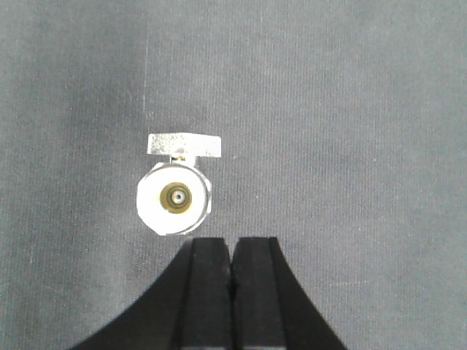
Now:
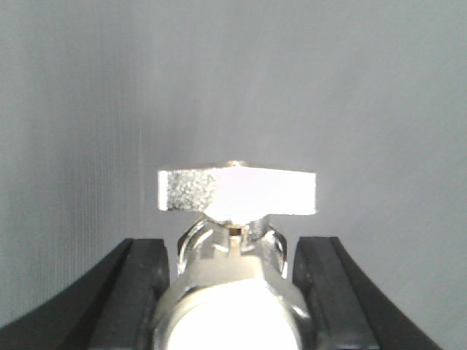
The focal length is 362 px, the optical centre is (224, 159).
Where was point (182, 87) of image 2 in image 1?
out of view
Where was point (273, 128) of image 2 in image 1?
[292, 44]
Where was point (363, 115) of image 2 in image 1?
[387, 44]
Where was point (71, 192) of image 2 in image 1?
[78, 77]
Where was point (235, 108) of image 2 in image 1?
[256, 16]
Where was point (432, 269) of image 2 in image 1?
[421, 205]
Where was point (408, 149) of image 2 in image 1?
[425, 86]
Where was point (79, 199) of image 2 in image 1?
[87, 85]
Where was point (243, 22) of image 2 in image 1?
out of view
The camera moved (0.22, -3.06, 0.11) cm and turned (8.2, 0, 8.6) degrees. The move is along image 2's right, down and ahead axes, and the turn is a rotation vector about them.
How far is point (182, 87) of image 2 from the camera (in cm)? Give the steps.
In image 1: out of view, so can't triangulate
Depth ~ 29.6 cm
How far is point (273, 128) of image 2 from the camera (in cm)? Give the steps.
In image 1: (292, 44)
Lens distortion: small
Without the rotation = (292, 44) rotated by (-8.2, 0, -8.6) degrees = (276, 90)
Shift in y = 90 - 128 = -38 px
Pixels from centre = 90 - 159 = -69 px
Depth = (focal length * move down - pixels from centre * move ahead) / shift = (362 * (-3.06) - (-69) * 0.11) / (-38) = (-1107.72 - (-7.59)) / (-38) = -1100.13 / (-38) = 29.0 cm
